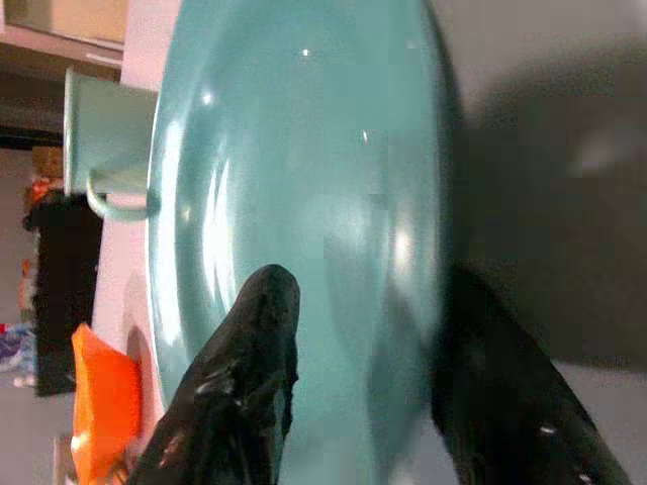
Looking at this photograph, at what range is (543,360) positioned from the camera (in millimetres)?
65

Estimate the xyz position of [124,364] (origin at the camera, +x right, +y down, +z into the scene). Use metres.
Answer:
(-0.214, 0.135, 0.438)

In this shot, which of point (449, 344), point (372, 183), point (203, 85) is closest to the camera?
point (449, 344)

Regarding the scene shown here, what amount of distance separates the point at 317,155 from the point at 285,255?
0.04 m

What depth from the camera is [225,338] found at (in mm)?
71

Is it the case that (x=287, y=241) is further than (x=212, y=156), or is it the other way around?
(x=212, y=156)

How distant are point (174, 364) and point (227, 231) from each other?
0.253 feet

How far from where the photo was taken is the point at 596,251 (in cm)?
7.3

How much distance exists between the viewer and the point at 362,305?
4.65 inches

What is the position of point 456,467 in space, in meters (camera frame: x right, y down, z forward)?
(0.023, 0.040, 0.070)

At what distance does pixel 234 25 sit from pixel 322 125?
0.08 meters

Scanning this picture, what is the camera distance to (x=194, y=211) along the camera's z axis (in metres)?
0.22

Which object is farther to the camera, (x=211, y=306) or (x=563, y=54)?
(x=211, y=306)

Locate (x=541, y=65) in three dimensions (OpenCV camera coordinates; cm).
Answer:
(4.1, -3.3, 7.7)

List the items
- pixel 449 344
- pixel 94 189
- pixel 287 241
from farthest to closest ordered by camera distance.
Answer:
pixel 94 189 → pixel 287 241 → pixel 449 344

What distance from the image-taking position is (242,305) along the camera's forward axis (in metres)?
0.08

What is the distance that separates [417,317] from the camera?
7.5cm

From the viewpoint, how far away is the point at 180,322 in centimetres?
22.1

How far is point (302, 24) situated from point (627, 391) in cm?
13.2

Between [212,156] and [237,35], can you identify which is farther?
[212,156]

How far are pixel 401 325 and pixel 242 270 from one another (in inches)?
5.05

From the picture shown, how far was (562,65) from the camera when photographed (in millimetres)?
75

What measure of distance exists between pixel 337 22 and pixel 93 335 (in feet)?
1.47
